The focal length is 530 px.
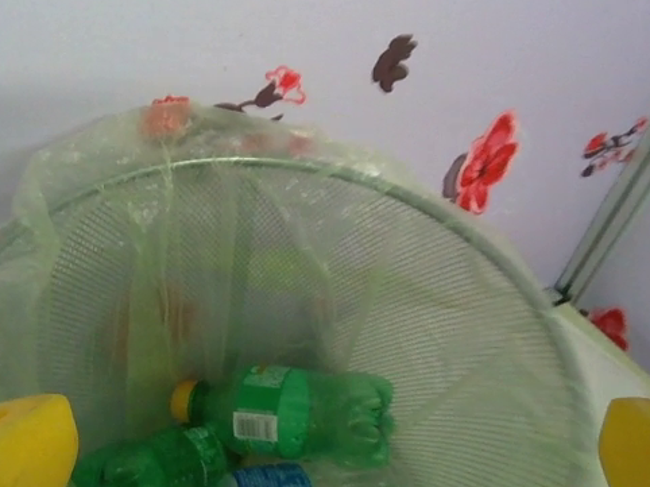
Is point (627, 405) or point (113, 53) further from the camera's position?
point (113, 53)

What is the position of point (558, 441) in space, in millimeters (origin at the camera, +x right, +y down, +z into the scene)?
(92, 78, 209)

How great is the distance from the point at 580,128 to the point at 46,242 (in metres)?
0.513

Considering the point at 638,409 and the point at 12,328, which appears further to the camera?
the point at 12,328

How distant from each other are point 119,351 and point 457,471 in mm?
221

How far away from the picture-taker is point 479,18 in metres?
0.385

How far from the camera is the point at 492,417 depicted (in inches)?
10.64

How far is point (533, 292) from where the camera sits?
263 millimetres

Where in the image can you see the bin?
(465, 348)

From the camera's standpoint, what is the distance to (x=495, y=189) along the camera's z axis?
538 mm

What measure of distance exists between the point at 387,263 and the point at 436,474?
0.128m

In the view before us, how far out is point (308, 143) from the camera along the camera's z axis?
329 mm

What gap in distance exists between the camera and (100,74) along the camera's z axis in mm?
278

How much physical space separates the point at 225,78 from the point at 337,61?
78 mm

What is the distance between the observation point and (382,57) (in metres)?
0.364

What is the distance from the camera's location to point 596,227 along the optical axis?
703 mm

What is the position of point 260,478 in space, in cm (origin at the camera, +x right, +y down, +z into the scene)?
(-4.0, 14.5, 33.2)

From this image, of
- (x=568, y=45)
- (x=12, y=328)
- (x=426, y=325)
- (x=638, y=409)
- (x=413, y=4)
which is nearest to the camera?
(x=638, y=409)
